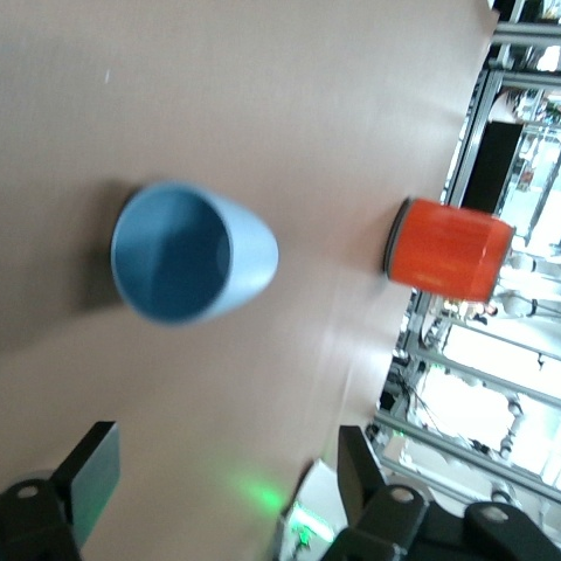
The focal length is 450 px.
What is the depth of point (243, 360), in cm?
46.7
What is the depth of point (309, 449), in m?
0.84
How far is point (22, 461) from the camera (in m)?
0.25
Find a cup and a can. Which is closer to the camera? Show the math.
Cup: at (189, 250), depth ≈ 30.5 cm
Can: at (449, 248), depth ≈ 82.0 cm
Compare the depths: 30.5 < 82.0
Closer: cup
